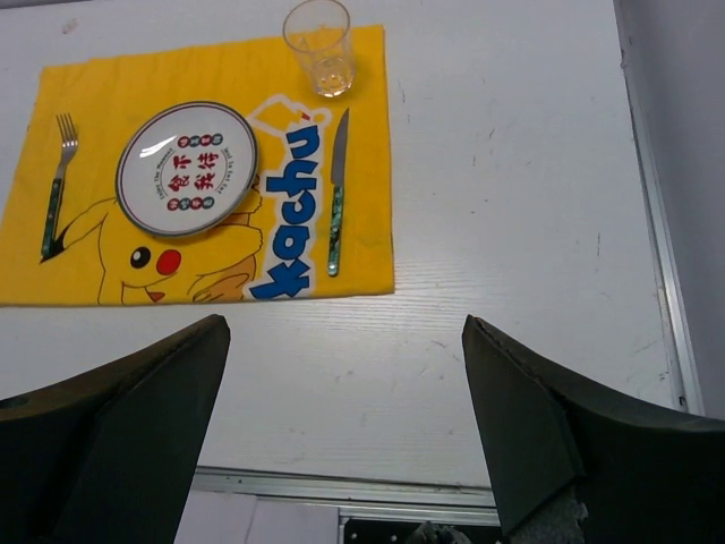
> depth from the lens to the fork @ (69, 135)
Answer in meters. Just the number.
0.649
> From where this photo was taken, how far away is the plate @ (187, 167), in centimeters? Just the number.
59.7
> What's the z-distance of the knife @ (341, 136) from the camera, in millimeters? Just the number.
577
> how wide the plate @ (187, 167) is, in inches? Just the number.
7.9
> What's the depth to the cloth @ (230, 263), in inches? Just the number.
21.6
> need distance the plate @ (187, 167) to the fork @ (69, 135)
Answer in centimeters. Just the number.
21.2
